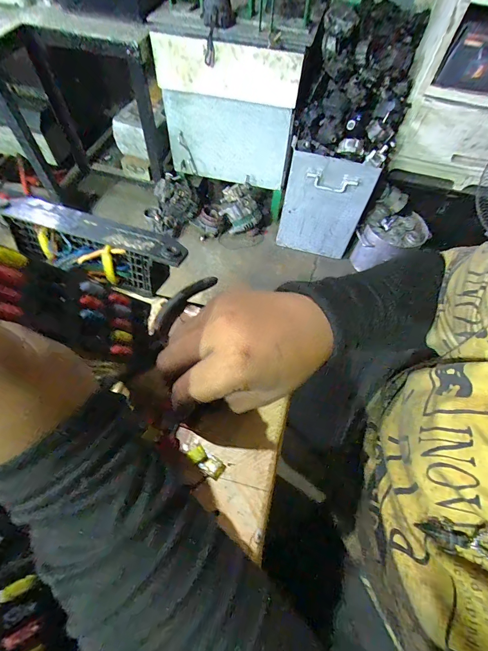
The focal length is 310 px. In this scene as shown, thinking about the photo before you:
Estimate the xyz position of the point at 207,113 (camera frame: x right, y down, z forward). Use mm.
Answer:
(-137, -801, 1169)

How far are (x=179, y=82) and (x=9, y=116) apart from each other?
0.594 meters

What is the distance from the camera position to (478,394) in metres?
0.219

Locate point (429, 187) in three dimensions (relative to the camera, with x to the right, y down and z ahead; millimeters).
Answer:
(722, -536, 1205)

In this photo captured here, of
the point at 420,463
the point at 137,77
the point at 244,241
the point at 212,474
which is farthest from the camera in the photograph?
the point at 244,241

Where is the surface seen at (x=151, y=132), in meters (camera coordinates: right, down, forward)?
(-0.378, -0.788, 1.267)

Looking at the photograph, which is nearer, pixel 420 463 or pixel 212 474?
pixel 212 474

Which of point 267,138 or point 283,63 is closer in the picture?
point 283,63

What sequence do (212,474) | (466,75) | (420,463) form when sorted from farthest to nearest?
(466,75)
(420,463)
(212,474)

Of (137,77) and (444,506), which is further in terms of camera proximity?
(137,77)

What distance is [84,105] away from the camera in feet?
3.989

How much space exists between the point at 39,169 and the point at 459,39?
4.837 feet

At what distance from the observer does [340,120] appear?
1063 mm

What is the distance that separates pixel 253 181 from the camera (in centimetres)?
136.9

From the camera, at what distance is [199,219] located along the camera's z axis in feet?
4.651

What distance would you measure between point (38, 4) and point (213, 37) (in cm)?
62.0

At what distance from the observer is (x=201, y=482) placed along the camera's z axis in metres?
0.201

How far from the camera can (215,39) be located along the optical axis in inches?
38.23

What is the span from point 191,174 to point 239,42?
548 millimetres

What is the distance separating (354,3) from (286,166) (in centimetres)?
50.1

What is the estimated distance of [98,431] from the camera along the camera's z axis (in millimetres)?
125

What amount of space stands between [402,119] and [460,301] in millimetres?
1082

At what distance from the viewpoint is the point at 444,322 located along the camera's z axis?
0.275 metres
